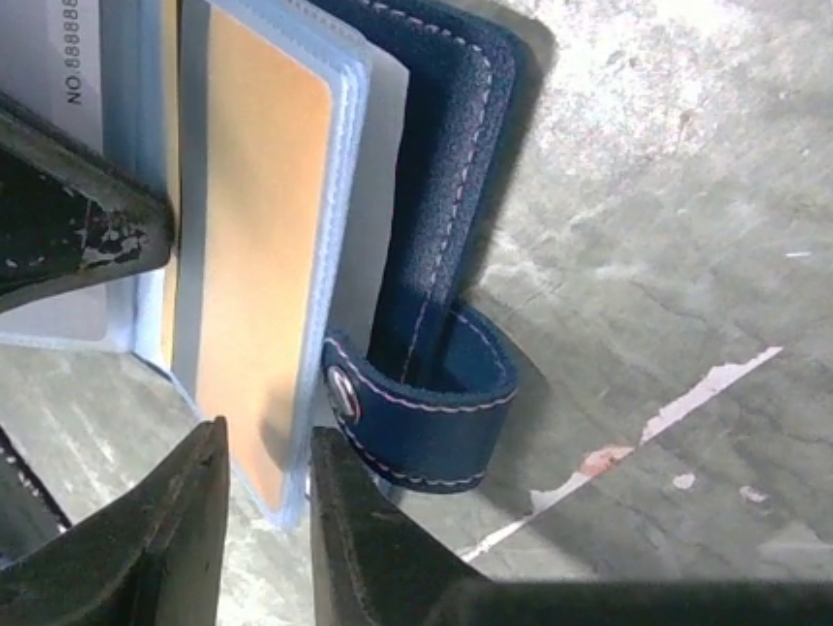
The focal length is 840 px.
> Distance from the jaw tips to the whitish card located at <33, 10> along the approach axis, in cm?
For the fingertips to be even with the whitish card located at <33, 10>, the arm must advance 6.1 centimetres.
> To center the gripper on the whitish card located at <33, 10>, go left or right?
To bring the tool in line with the whitish card located at <33, 10>, nudge it left.
